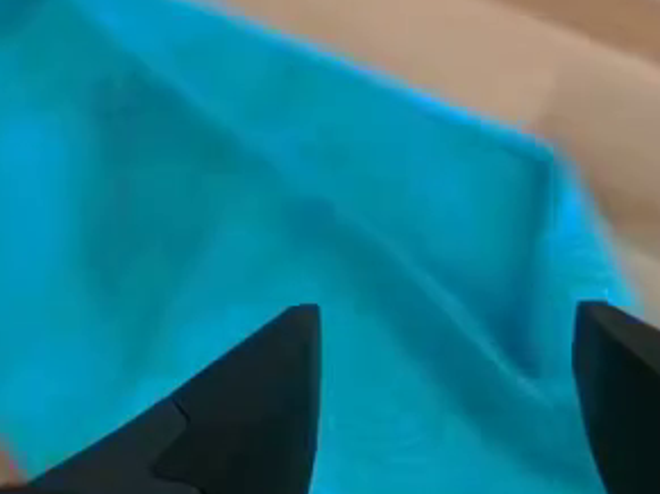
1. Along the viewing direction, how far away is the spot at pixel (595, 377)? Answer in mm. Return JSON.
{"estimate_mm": 94}
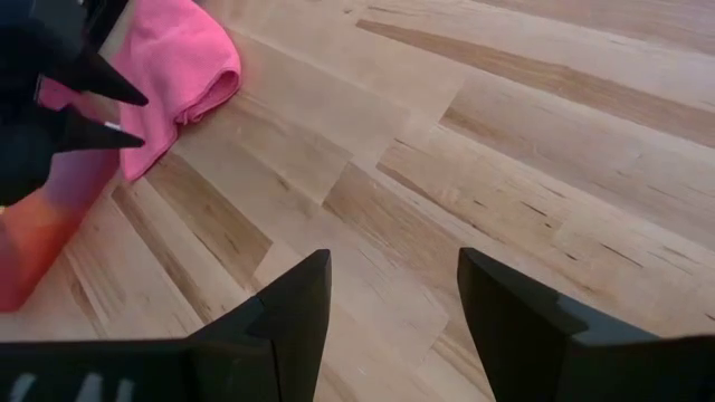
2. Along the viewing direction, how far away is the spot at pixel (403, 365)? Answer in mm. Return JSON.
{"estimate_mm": 212}
